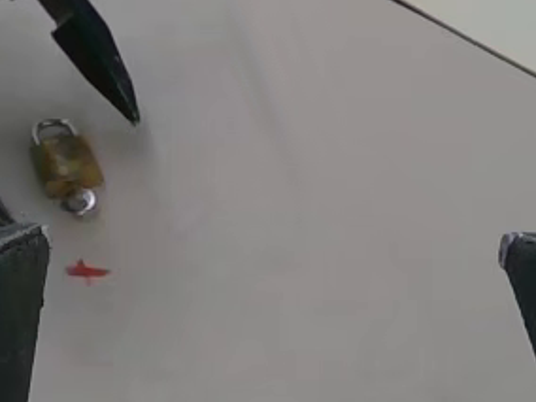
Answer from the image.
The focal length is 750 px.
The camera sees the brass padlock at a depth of 31 centimeters.
